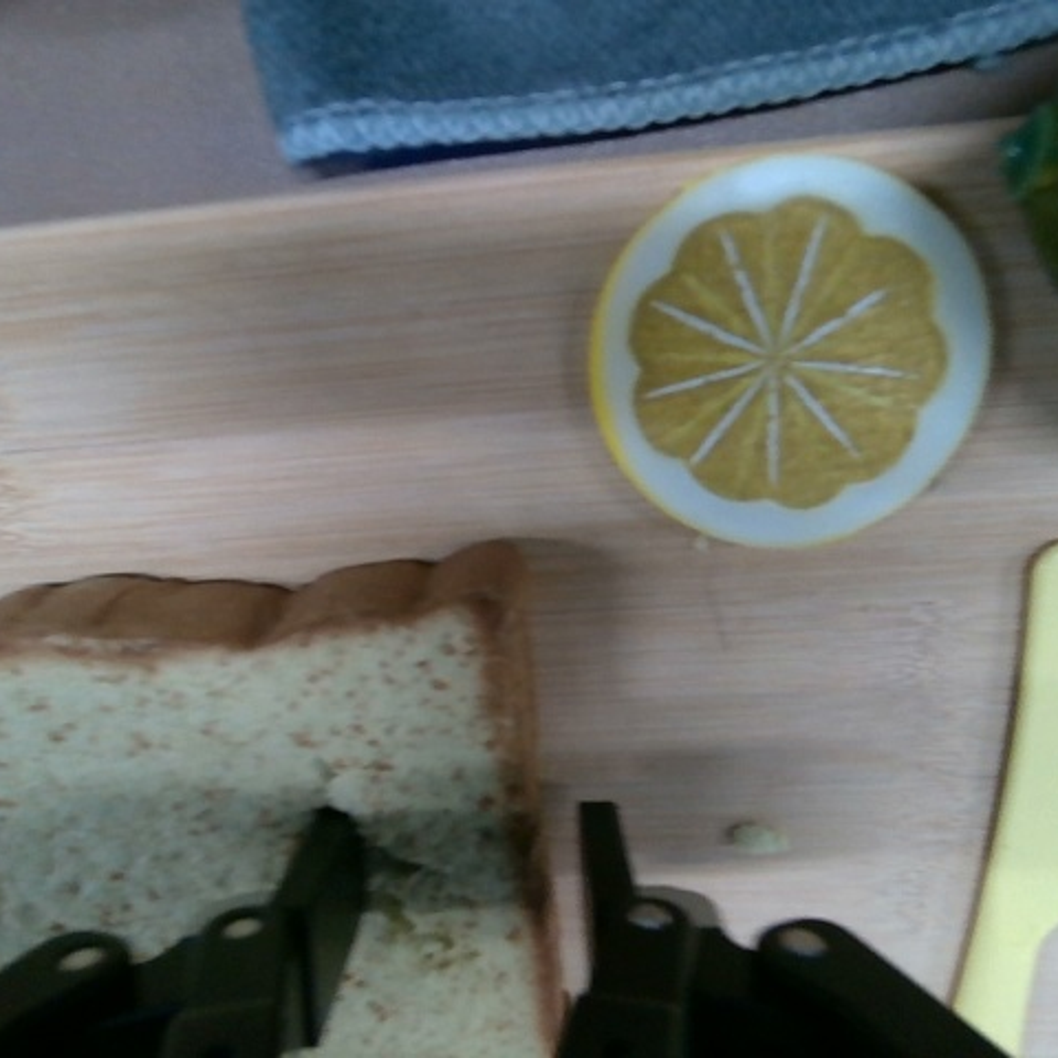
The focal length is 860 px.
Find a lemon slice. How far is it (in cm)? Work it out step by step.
Position in the image: (794, 331)
Edges: (647, 494), (934, 207)
Apparent size = √((934 - 647)² + (494 - 207)²) = 406 px
Real size ≈ 5.7 cm
Depth = focal length · real size / apparent size = 860 · 5.7 / 406 = 12.1 cm
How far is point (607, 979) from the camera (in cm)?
9.9
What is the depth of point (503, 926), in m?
0.156
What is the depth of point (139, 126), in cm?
13.6
